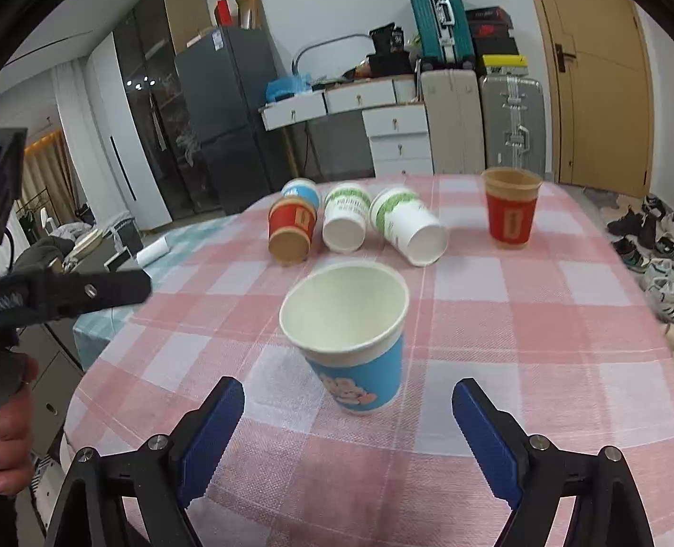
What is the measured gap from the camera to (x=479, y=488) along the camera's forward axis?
0.394ft

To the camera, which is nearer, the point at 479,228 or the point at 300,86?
the point at 479,228

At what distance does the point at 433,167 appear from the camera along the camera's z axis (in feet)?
5.07

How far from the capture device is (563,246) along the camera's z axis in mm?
291

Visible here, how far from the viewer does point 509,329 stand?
0.21 m

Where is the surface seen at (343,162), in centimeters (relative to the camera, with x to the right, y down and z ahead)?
(4.3, -87.4, 217.0)

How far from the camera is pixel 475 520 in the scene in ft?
0.34

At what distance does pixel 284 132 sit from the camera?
6.143ft

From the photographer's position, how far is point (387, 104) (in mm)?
1416

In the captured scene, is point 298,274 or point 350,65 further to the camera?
point 350,65

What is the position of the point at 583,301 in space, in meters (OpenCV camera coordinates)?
(0.243, 0.020, 0.211)

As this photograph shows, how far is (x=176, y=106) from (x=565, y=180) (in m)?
3.10

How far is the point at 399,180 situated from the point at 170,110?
233.1 cm

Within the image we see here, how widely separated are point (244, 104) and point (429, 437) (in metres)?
2.01

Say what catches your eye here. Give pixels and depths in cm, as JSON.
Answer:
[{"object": "blue cup", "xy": [359, 352], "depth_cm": 13.5}, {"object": "pink-checked counter", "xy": [525, 338], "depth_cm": 20.1}, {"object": "red-and-kraft cup", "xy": [291, 232], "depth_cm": 35.7}]

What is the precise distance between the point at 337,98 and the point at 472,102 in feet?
2.43

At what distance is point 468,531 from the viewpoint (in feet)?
0.33

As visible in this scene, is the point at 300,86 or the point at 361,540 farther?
the point at 300,86
